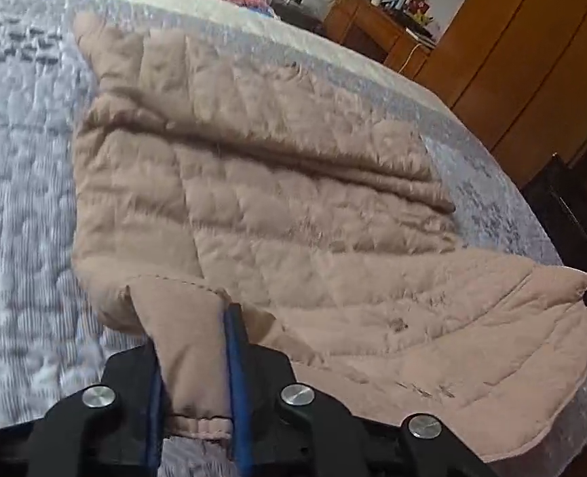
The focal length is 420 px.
**Question:** In terms of distance from the camera, by what margin does point (349, 192) exceed point (309, 212) (centimeters)? Reply in plain English.
**Answer:** Estimated 6.2 cm.

**Question:** Which of point (386, 233) or point (496, 96) is the shorter distance from the camera? Reply in plain English.
**Answer:** The closer one is point (386, 233).

**Question:** Please report the distance between the lens and point (262, 395). Measure in centimeters. Reply in plain English.
**Answer:** It's roughly 8.7 cm from the lens.

**Question:** How far away does point (235, 245) sit from the point where this was shot (centimeters)? Reply in plain English.
**Answer:** Estimated at 29.5 cm.

**Question:** depth from camera for point (120, 139)
Measure in centimeters. Reply in plain English.
**Answer:** Roughly 29.7 cm from the viewpoint.

